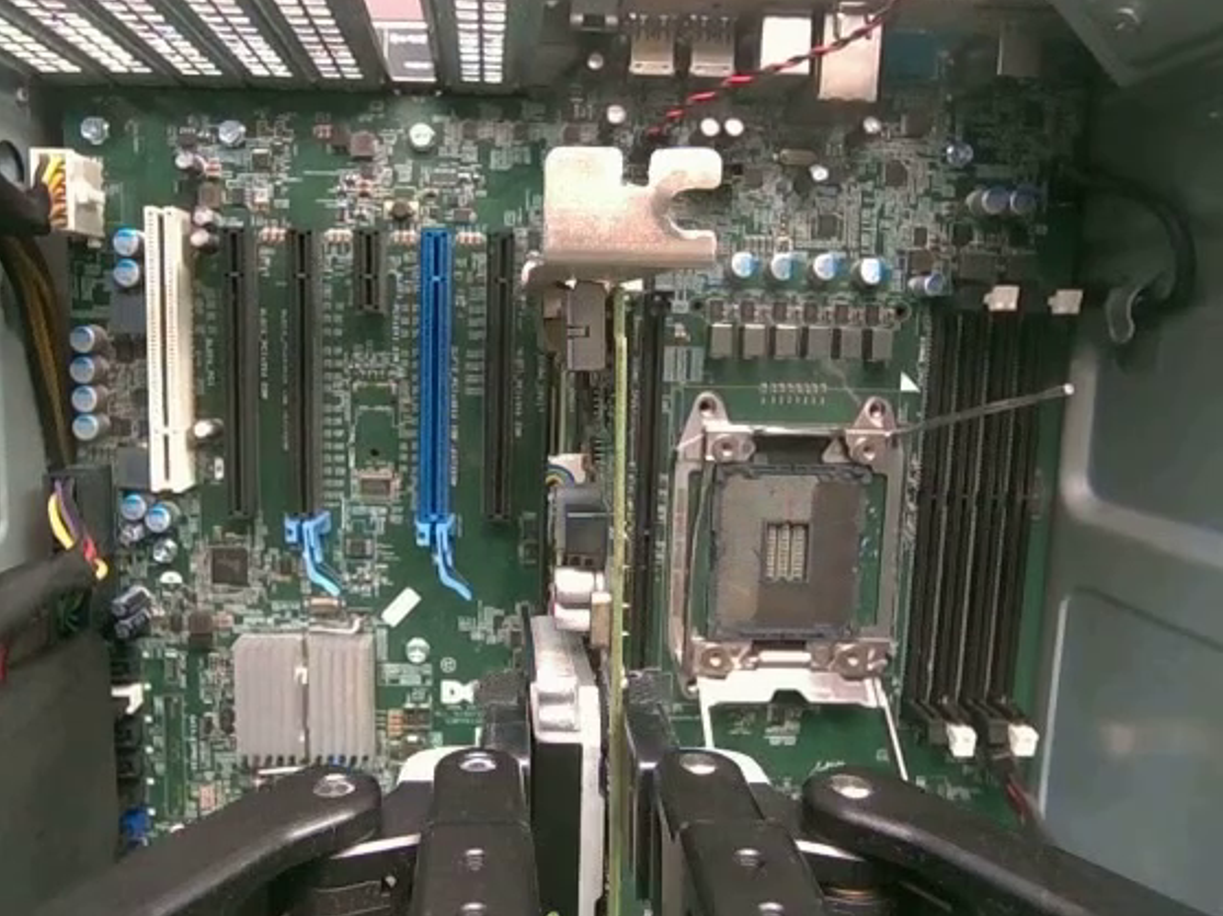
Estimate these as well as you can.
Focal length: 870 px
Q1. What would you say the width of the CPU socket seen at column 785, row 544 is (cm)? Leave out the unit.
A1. 7.8

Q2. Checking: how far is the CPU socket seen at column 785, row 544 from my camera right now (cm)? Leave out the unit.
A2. 28.4

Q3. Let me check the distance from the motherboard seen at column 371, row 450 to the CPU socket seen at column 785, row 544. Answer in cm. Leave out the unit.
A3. 13.9

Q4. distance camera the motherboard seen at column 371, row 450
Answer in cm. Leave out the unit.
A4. 27.7

